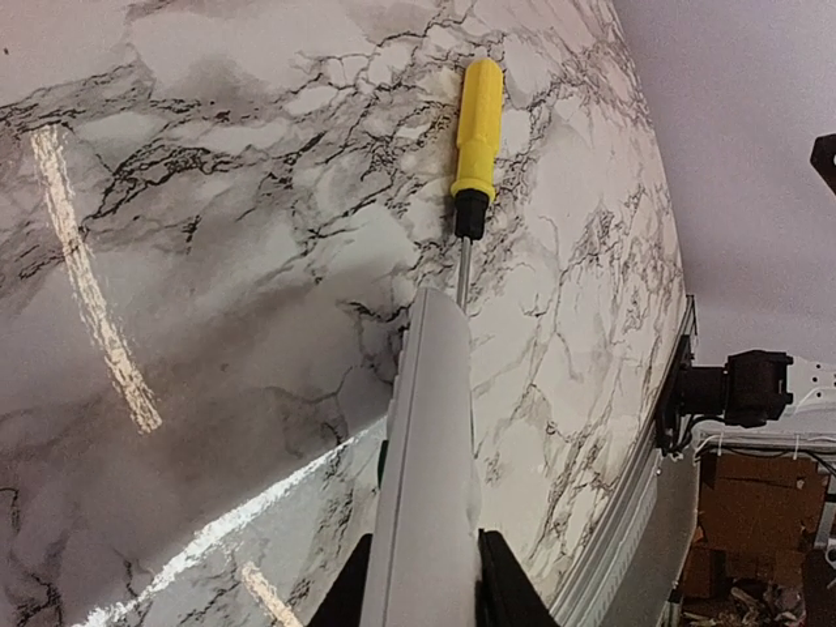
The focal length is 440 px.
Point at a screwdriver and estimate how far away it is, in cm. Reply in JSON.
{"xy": [480, 118], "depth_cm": 18.2}
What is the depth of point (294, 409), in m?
0.129
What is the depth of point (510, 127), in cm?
22.8
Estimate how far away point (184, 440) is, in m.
0.104
